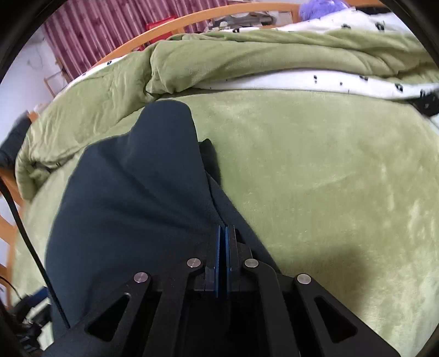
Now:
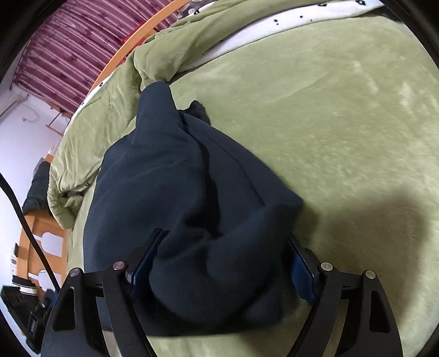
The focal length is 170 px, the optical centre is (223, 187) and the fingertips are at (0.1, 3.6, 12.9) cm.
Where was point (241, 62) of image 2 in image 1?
[269, 112]
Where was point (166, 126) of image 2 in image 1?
[178, 164]
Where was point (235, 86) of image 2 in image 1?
[259, 143]
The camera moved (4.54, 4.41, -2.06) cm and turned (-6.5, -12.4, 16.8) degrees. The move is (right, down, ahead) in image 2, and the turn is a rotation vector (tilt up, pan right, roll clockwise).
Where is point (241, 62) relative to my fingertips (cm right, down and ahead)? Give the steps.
Match in image 1: (269, 112)
Lens distortion: significant, but it mostly cancels in the depth
With the camera's turn undone = (269, 112) rotated by (6.5, 12.4, -16.8) degrees = (284, 63)
Disparity in x = 284 - 241 = 43 px
Pixels from centre = 284 - 223 = 61 px
Depth = (focal length * move right - pixels from centre * move ahead) / disparity = (170 * 4.54 - 61 * (-2.06)) / 43 = (771.8 - (-125.66)) / 43 = 897.46 / 43 = 20.9 cm
Right of the camera ~ 2.9 cm
Down from the camera ~ -19.3 cm
From the fingertips = (right, down, depth) - fingertips = (2.9, -19.3, 20.9) - (0.1, 3.6, 12.9) = (2.8, -22.9, 8.0) cm
Between the fingers? no
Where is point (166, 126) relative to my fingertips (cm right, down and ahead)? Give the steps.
Match in image 1: (178, 164)
Lens distortion: too large to triangulate
Depth ~ 16.6 cm
Right of the camera ~ -6.1 cm
Down from the camera ~ -6.5 cm
From the fingertips = (right, down, depth) - fingertips = (-6.1, -6.5, 16.6) - (0.1, 3.6, 12.9) = (-6.2, -10.1, 3.7) cm
Between the fingers? no
